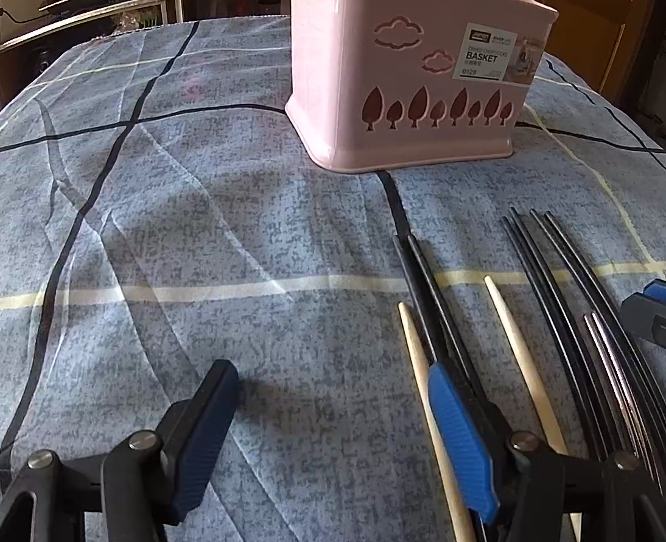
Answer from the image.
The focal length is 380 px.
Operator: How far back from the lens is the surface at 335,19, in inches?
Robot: 5 inches
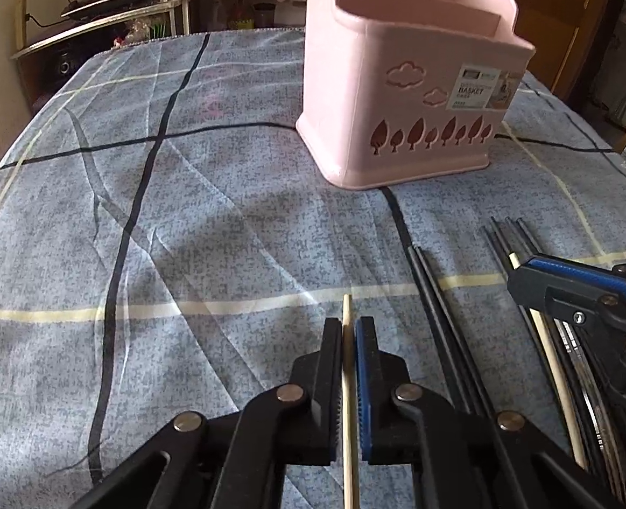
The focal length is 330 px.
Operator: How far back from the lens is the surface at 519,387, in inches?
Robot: 5 inches
